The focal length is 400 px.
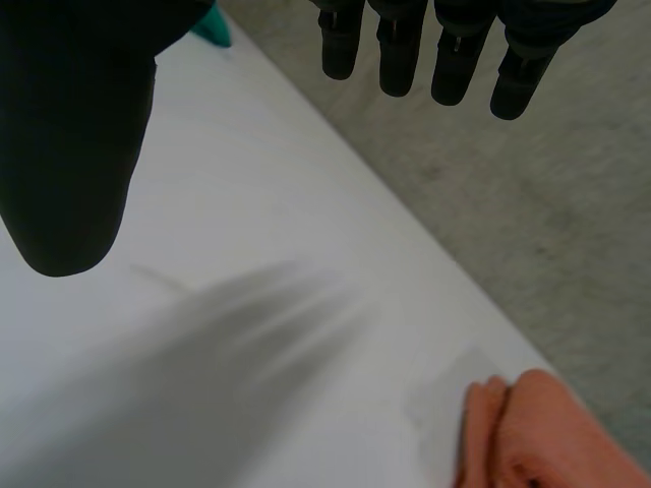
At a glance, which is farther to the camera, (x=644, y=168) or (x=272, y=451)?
(x=644, y=168)

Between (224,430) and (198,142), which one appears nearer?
(224,430)

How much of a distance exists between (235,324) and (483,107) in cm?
52.3

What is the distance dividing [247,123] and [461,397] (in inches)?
15.06

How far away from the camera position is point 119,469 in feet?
0.55

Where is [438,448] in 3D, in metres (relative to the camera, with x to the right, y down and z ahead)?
(0.089, 0.159, 0.305)

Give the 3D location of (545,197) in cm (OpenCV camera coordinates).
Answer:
(32.7, -6.3, 58.2)

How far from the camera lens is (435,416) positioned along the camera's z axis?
0.33 m

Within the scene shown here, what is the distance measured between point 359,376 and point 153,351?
156mm

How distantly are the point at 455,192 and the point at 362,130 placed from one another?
0.20m

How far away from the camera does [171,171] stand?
32.7cm

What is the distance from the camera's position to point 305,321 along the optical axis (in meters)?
0.31

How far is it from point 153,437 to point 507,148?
1.939 ft

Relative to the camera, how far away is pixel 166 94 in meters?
0.41

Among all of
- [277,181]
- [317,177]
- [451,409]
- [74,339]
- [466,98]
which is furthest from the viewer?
[466,98]

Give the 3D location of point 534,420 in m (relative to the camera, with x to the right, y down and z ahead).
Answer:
(0.164, 0.139, 0.306)

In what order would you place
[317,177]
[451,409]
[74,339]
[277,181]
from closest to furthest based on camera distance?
[74,339], [451,409], [277,181], [317,177]

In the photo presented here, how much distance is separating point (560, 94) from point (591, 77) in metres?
0.04

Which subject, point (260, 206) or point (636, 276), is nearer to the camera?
point (260, 206)

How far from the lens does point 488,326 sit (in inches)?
21.80

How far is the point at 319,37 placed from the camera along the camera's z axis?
719mm

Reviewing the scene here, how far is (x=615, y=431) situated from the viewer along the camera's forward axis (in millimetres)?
583

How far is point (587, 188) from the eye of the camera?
554 mm
